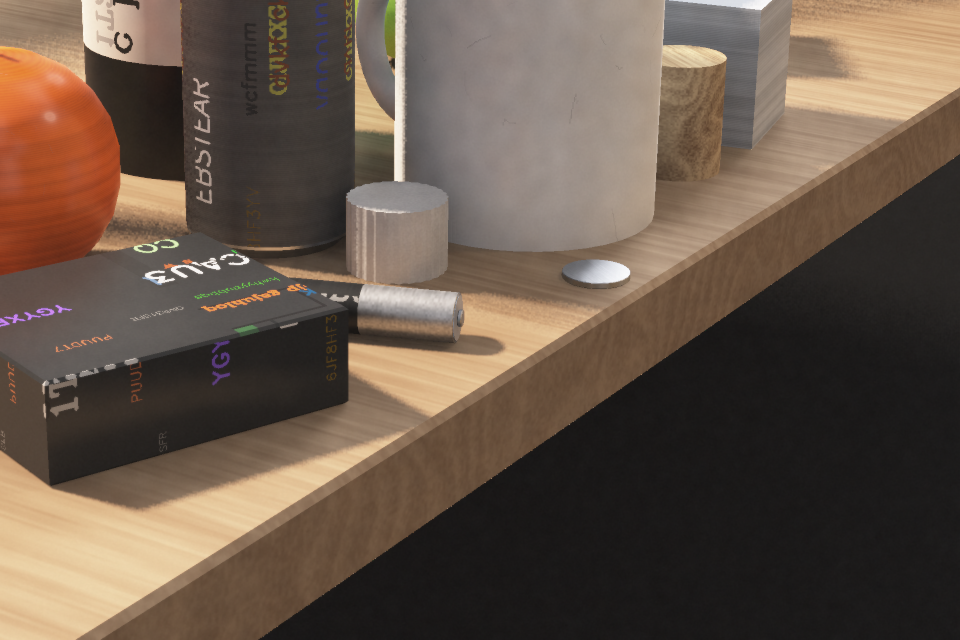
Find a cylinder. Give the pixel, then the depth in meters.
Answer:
(690,113), 0.767 meters

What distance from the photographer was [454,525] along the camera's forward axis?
4.745ft

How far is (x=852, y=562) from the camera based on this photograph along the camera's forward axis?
4.261ft

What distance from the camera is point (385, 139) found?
0.815 meters

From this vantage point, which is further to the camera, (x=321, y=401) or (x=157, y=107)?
(x=157, y=107)

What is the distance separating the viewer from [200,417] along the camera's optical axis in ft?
1.848

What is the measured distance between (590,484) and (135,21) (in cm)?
68.7

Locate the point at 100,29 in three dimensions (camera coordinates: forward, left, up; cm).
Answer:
(75.8, 12.8, 9.8)

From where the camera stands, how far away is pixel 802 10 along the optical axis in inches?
39.90

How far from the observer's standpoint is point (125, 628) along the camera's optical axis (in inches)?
19.11

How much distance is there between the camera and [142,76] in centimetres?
75.4

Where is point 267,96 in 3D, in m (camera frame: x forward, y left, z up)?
(0.672, 0.063, 0.067)

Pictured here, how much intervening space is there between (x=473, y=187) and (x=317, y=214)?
0.050m

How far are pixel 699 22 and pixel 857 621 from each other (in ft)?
1.954

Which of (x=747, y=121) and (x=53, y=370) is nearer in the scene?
(x=53, y=370)

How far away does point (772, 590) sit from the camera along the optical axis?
1.333 meters

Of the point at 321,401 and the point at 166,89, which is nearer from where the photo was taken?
the point at 321,401

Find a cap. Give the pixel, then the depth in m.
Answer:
(397, 232), 0.670 m

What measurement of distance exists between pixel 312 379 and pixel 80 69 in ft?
1.155
